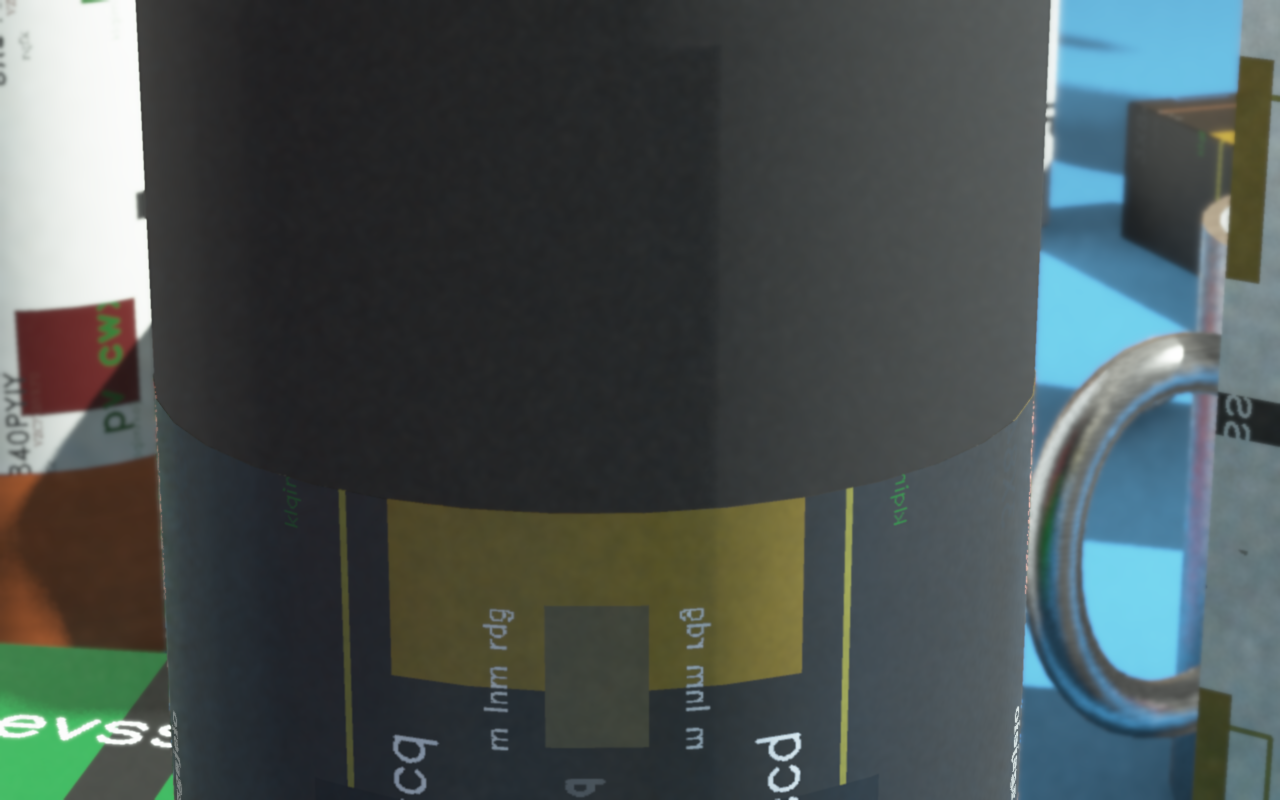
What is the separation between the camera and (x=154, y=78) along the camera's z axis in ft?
0.80

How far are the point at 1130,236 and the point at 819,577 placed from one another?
64.6 cm

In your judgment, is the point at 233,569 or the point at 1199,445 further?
the point at 1199,445

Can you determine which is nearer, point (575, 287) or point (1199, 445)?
point (575, 287)

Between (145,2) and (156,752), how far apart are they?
0.576 ft

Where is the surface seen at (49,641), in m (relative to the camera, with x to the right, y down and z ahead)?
(-0.111, 0.045, 0.579)

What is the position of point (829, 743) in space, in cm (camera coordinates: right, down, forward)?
(1.5, 2.7, 24.4)

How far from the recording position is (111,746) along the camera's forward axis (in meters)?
0.40

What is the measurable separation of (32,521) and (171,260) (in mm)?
334

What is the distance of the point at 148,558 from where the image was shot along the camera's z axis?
583 mm

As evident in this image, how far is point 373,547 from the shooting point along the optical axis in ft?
0.78

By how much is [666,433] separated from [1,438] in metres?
0.35

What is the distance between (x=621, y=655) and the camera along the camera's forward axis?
0.24 m

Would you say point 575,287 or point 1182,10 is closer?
point 575,287

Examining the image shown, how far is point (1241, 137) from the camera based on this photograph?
0.41 m

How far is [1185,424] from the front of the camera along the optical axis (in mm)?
720

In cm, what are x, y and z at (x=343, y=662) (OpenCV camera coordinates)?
(-2.3, 2.1, 24.2)

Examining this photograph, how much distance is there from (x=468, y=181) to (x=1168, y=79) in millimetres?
878

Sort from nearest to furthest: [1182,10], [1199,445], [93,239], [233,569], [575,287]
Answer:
[575,287]
[233,569]
[1199,445]
[93,239]
[1182,10]

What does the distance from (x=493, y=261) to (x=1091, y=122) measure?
80.6 centimetres

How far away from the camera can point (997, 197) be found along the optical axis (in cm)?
24.3

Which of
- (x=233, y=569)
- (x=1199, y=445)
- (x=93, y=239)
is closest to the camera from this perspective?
(x=233, y=569)

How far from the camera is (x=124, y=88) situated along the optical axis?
1.821ft
